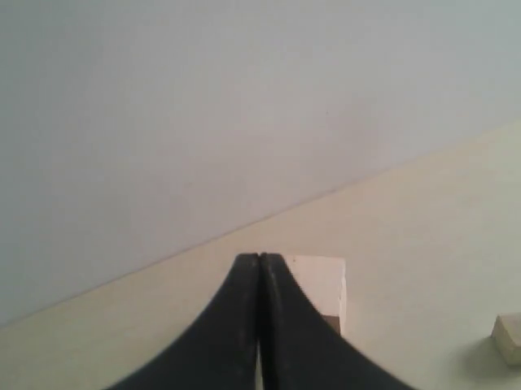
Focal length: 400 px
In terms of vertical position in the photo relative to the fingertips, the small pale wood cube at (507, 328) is further down.
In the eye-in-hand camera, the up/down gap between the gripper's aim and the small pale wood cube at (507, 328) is 225 millimetres down.
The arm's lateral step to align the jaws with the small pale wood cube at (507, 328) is 257 millimetres to the right.
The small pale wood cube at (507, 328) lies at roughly 422 millimetres from the camera.
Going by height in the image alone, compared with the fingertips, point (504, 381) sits lower.
